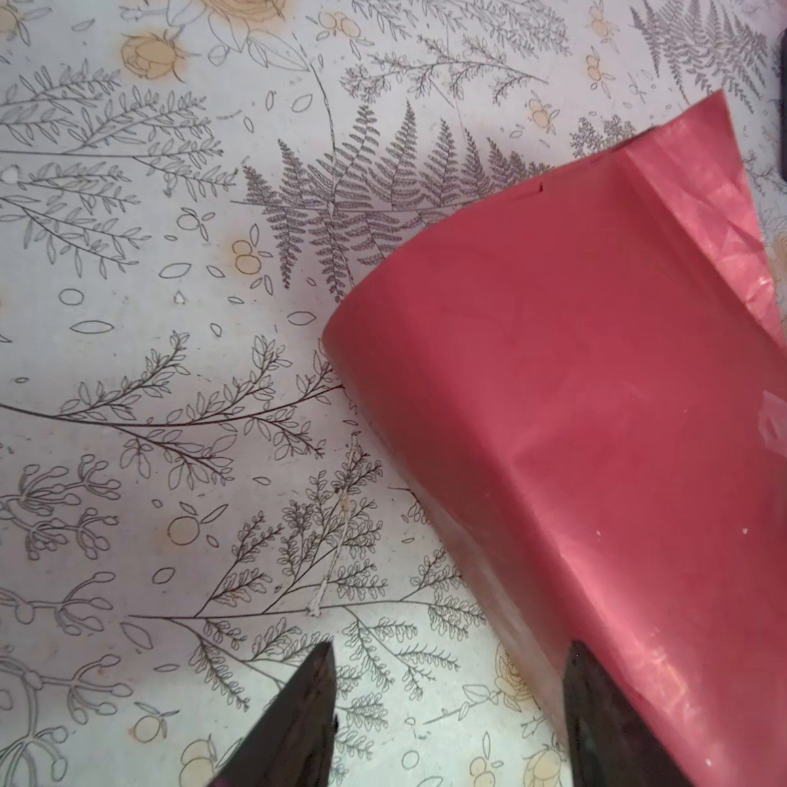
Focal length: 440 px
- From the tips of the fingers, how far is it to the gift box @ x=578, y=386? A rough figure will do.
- Around 7 cm to the gift box.
